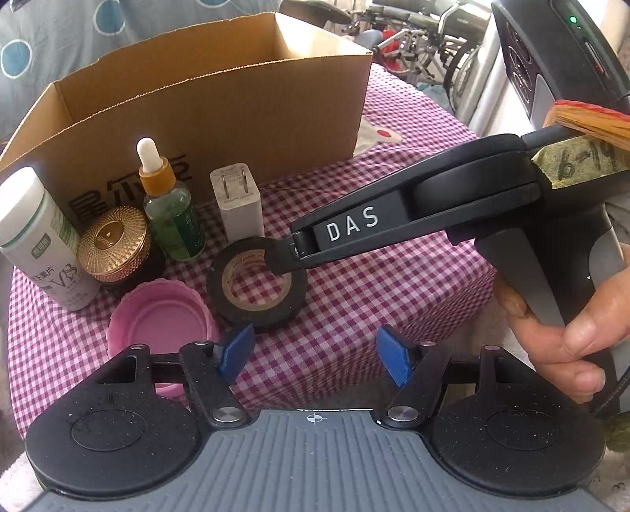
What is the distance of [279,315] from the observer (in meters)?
0.168

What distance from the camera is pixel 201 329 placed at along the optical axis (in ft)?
0.540

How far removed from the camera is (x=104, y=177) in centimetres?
15.7

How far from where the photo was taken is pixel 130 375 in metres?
0.075

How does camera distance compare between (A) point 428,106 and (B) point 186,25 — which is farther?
(B) point 186,25

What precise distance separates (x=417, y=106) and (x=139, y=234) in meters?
0.373

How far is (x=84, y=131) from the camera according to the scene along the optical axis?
123 millimetres

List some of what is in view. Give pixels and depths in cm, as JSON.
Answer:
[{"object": "checked cloth", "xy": [354, 315], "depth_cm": 18.3}, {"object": "black tape roll", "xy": [256, 292], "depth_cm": 18.8}, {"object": "cardboard box", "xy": [221, 118], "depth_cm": 17.2}]

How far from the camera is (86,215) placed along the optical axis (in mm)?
169

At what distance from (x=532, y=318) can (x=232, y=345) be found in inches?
4.91

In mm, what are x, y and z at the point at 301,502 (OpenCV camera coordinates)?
(-2, 40, 37)

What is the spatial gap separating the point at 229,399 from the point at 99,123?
169 millimetres

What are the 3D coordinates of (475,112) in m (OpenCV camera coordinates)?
(0.650, -0.603, 0.973)

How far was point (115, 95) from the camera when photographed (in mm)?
253

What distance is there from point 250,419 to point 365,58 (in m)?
0.227

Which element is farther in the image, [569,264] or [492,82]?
[492,82]

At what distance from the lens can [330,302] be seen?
187 millimetres

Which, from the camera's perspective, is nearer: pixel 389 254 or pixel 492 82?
pixel 389 254
